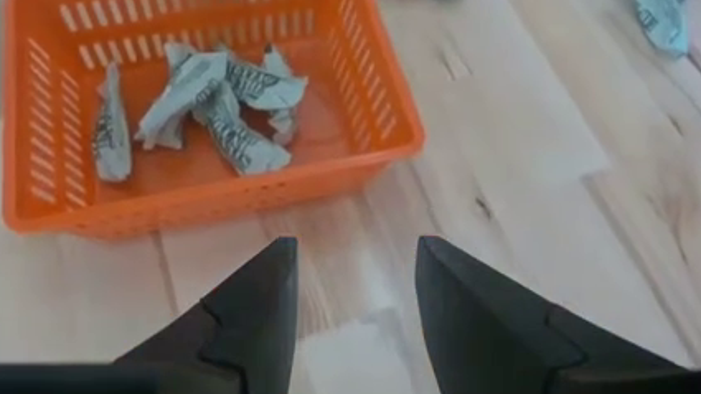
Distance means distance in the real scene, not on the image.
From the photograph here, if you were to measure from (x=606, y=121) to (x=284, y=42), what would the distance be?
6.77 inches

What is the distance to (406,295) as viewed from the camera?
239 millimetres

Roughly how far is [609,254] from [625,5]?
0.156 metres

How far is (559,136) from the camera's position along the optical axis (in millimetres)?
279

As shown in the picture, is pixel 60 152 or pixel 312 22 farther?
pixel 312 22

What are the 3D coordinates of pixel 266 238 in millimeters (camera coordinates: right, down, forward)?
(-39, 18, 241)

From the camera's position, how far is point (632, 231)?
26.3 centimetres

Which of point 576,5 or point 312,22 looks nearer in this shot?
point 312,22

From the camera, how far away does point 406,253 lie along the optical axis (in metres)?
0.246

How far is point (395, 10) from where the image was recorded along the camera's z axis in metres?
0.299

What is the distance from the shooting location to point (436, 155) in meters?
0.267

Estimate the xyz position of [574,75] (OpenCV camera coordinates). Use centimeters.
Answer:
(12.0, -6.6, 29.4)

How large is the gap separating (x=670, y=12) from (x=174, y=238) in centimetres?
29.2

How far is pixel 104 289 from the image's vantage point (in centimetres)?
22.4

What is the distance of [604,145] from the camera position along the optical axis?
280 millimetres

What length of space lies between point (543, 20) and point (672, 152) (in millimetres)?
97

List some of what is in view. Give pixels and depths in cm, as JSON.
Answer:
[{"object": "bin", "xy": [210, 201], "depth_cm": 19.9}]

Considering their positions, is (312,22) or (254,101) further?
(312,22)
